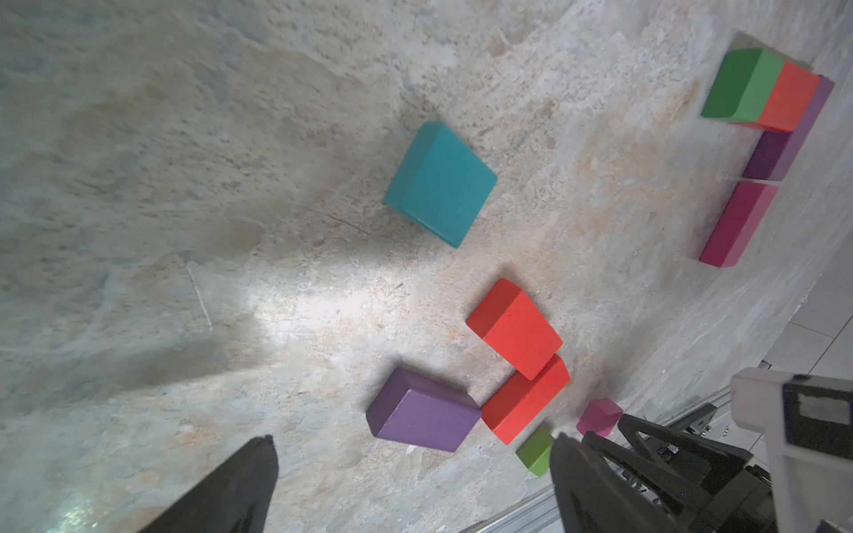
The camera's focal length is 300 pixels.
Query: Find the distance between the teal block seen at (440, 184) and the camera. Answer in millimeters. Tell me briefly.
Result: In camera coordinates, the teal block seen at (440, 184) has a depth of 99 millimeters.
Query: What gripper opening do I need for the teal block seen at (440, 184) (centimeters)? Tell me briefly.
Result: The width of the teal block seen at (440, 184) is 3.2 centimeters.
